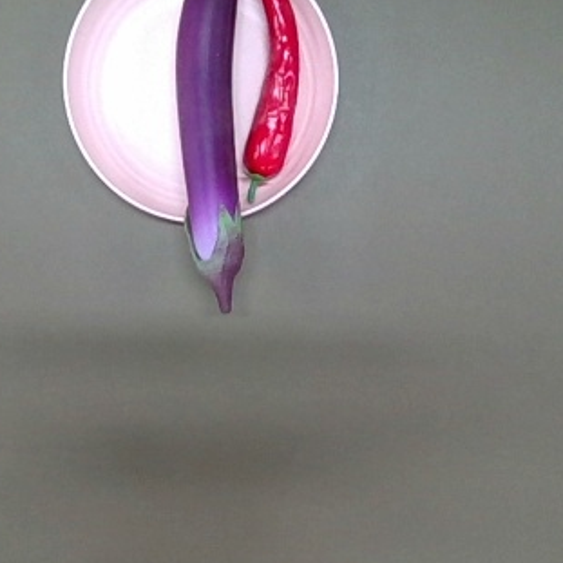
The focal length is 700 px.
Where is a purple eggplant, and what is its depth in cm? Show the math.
Position in the image: (207, 28)
Edge pixels: (179, 132), (231, 130)
Size in the image = sqrt((231 - 179)^2 + (132 - 130)^2) = 52 px
Physical size: about 3.6 cm
Depth = focal length * physical size / size in the image = 700 * 3.6 / 52 = 48.5 cm
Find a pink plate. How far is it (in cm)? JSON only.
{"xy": [122, 42], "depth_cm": 51.3}
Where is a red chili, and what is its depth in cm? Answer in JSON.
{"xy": [270, 133], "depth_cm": 49.6}
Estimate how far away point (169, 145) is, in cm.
52.5
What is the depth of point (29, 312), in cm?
55.2
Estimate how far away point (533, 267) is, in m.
0.54
